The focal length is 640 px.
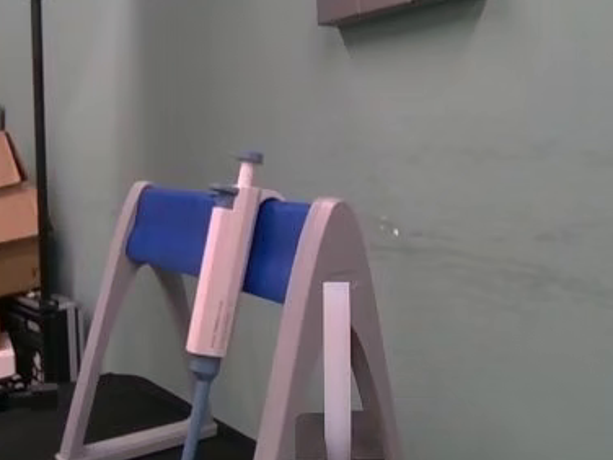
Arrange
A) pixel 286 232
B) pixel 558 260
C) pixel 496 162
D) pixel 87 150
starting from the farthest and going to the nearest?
1. pixel 87 150
2. pixel 496 162
3. pixel 558 260
4. pixel 286 232

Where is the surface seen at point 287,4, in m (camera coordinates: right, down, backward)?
(-0.029, -0.352, -0.983)

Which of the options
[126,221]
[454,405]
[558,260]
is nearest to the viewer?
[126,221]

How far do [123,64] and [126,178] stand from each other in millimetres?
259

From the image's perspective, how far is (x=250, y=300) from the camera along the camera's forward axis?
112.5 cm

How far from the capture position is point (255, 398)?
44.60 inches

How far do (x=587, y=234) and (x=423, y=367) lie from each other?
11.36 inches

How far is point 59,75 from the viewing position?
5.695ft

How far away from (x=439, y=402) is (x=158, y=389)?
360mm

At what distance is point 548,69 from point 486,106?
0.084m

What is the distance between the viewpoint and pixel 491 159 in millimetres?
741

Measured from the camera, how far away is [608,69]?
0.630 m

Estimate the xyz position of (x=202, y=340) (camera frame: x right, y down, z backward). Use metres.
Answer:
(-0.071, 0.075, -0.440)

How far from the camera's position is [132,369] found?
5.077 feet

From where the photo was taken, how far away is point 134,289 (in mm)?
1519

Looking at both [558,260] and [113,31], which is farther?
[113,31]

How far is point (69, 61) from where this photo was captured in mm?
1667

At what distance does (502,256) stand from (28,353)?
4.520 feet

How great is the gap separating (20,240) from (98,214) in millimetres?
297

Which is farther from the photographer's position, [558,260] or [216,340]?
[558,260]

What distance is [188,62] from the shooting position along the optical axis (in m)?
1.217

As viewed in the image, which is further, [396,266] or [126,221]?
[396,266]

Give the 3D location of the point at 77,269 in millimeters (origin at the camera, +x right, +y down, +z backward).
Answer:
(-623, 108, -1741)
